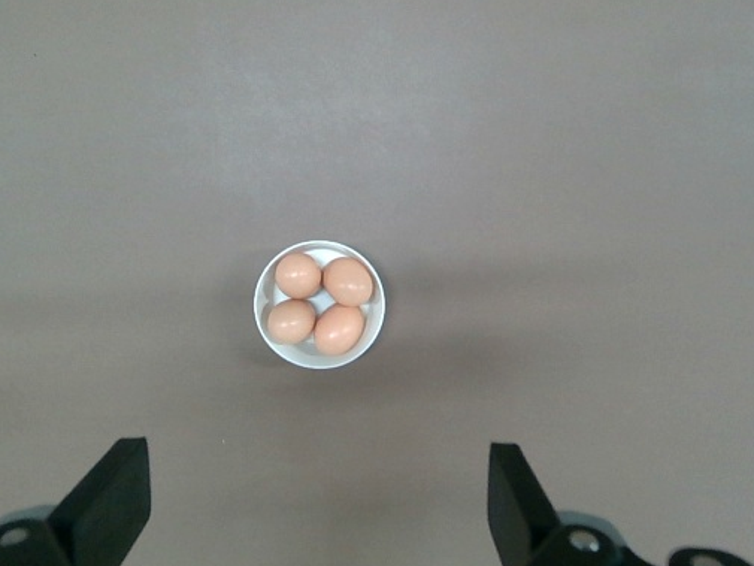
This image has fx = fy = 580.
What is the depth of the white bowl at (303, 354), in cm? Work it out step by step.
Real size ≈ 12.0 cm
Edges: (254, 304), (384, 304)
Size in pixels = 384 - 254 = 130 px
Depth = focal length * real size / size in pixels = 580 * 12.0 / 130 = 53.5 cm
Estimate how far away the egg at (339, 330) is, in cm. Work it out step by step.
Real size ≈ 4.5 cm
Edges: (339, 305), (339, 354)
Size in pixels = 354 - 305 = 49 px
Depth = focal length * real size / size in pixels = 580 * 4.5 / 49 = 53.3 cm
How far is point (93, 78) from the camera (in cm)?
54.5
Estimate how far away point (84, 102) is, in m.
0.547
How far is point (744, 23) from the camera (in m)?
0.549
